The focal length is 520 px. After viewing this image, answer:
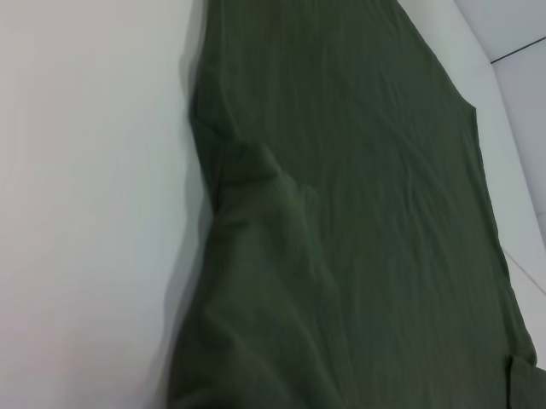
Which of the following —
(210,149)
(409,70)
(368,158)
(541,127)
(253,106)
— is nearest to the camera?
(210,149)

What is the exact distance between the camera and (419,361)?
1.193 feet

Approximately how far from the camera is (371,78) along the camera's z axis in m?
0.47

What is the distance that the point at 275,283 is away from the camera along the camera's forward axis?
0.24 m

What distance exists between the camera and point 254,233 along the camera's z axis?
9.28 inches

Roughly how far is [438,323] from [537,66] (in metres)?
0.89

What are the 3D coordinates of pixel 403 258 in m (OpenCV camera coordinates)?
(0.105, 0.039, 0.400)

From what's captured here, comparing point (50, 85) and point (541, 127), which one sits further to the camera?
point (541, 127)

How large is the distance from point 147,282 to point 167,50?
12.1cm

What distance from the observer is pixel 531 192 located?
3.307 feet

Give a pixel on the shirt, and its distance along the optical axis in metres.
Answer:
[358, 214], 0.363 metres

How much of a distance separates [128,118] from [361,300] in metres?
0.18

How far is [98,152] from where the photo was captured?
0.661 ft

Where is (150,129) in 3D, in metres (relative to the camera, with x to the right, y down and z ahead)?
(-0.051, -0.035, 0.229)

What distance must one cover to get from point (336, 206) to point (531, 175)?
0.83m

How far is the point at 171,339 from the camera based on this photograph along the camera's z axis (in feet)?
0.66

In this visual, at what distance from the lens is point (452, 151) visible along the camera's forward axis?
61.5cm

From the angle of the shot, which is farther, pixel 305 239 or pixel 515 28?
pixel 515 28
